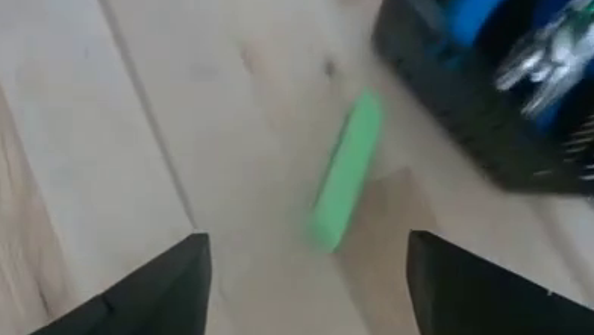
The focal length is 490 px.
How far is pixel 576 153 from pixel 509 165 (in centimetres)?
2.6

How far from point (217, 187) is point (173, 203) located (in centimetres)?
1.8

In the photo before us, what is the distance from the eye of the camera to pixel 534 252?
22.7 cm

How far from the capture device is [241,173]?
0.199 meters

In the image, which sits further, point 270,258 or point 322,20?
point 322,20

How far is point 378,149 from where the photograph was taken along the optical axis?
0.218 metres

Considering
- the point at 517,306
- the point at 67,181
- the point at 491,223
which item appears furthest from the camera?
the point at 491,223

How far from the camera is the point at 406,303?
8.03 inches

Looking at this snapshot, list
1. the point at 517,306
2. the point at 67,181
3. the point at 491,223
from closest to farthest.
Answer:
the point at 517,306
the point at 67,181
the point at 491,223

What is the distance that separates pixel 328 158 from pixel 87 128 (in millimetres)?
98

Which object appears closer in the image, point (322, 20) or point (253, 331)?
point (253, 331)

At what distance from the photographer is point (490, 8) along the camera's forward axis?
202mm

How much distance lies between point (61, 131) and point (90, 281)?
0.058 metres

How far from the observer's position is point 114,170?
0.185 metres

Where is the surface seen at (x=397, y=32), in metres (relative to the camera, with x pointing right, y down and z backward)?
(0.040, -0.054, -0.200)

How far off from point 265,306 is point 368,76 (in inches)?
4.40

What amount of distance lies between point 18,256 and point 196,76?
0.097m

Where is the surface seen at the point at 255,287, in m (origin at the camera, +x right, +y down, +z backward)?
(-0.016, 0.046, -0.189)

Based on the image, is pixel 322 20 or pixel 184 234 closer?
pixel 184 234

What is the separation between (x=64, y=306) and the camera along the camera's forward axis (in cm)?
16.7

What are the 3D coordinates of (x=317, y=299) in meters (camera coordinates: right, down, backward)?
(0.008, 0.052, -0.194)

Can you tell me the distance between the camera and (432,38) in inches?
7.38

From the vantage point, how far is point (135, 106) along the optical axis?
193 millimetres
